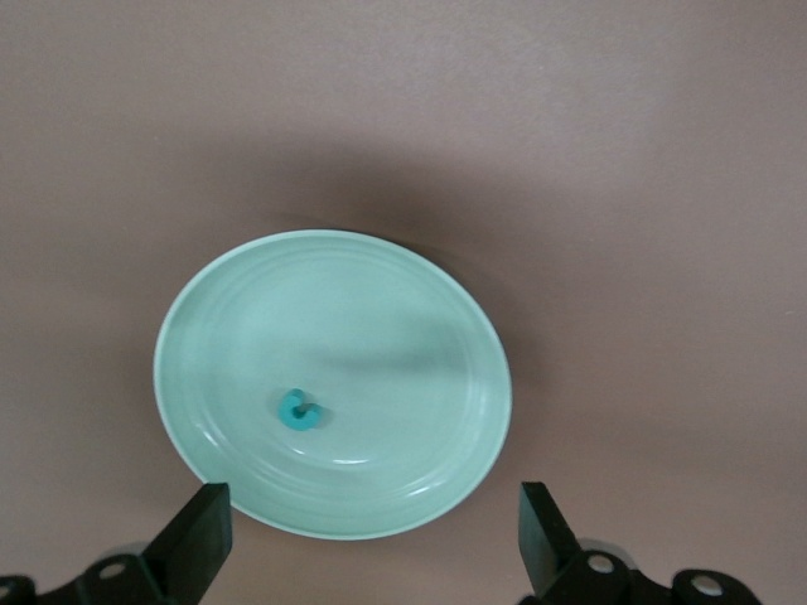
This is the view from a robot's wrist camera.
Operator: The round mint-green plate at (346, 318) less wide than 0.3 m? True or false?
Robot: True
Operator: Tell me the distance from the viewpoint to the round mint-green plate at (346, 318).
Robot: 27.5 cm
